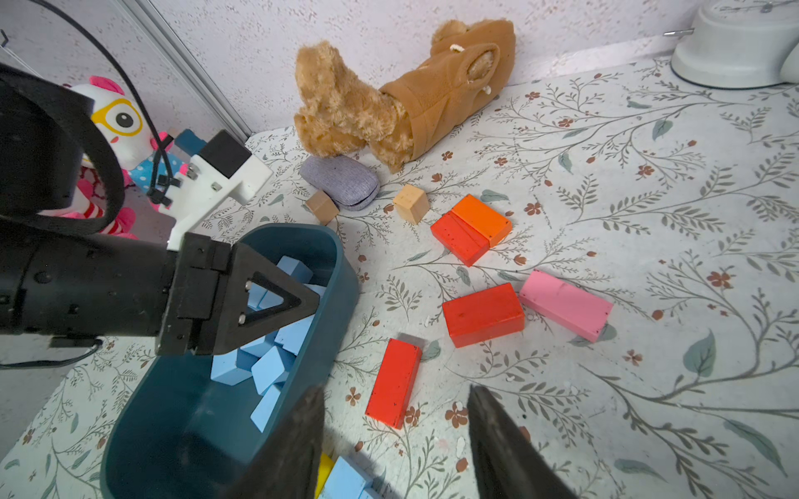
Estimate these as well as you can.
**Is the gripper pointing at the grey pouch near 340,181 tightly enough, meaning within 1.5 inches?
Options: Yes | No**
No

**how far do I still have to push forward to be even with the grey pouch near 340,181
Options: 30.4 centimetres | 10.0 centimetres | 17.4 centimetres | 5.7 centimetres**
30.4 centimetres

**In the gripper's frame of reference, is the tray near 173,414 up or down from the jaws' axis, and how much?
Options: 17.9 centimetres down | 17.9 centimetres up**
17.9 centimetres down

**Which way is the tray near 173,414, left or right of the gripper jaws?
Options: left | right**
left

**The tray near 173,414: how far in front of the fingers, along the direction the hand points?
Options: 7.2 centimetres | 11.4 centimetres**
11.4 centimetres

